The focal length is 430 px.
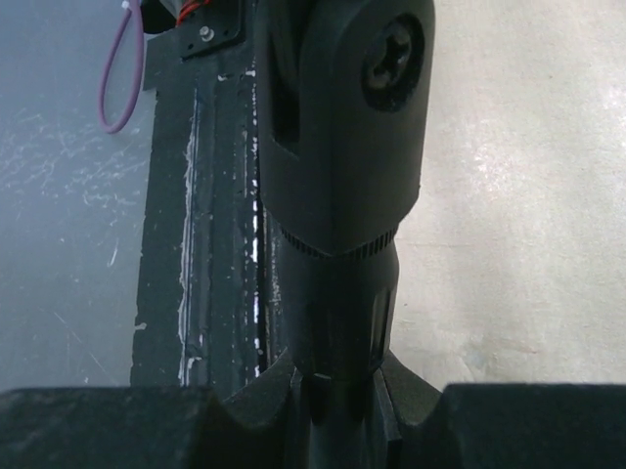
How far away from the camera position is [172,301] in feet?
1.12

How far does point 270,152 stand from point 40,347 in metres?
0.42

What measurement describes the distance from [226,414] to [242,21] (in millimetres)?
431

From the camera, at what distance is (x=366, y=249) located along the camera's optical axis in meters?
0.07

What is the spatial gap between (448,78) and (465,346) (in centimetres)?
18.9

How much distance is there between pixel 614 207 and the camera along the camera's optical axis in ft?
0.76

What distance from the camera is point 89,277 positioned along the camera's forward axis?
388 millimetres

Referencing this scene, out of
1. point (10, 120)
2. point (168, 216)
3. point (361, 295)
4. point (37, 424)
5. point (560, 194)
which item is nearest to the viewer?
point (37, 424)

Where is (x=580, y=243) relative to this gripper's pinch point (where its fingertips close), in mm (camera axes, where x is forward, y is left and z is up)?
(88, -146, 32)

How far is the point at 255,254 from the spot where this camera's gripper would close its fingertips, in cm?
18.9

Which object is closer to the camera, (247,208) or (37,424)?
(37,424)

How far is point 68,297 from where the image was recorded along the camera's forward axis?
392 mm

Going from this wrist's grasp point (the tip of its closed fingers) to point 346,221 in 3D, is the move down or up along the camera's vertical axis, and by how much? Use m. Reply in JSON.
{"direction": "up", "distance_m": 0.040}

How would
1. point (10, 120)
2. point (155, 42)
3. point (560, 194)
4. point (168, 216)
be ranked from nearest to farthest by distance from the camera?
point (560, 194) → point (168, 216) → point (155, 42) → point (10, 120)

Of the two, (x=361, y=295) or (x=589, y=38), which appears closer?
(x=361, y=295)

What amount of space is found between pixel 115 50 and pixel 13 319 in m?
0.29

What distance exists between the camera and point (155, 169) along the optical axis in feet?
1.30

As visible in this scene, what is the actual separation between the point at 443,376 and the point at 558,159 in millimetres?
151

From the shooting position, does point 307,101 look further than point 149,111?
No

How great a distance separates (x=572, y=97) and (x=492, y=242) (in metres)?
0.11

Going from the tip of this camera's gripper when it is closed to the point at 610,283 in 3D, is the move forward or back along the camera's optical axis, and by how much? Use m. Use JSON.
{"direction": "forward", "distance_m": 0.075}

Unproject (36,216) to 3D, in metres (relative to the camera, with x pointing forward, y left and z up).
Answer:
(0.448, 0.278, 0.018)

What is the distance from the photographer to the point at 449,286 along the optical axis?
258 millimetres

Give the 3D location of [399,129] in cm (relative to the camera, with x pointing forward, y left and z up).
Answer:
(6.0, -1.2, 1.5)

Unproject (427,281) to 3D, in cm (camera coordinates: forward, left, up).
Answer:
(26.5, -7.3, -3.0)

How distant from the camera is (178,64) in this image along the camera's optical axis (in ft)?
1.40

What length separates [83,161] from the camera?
1.452ft
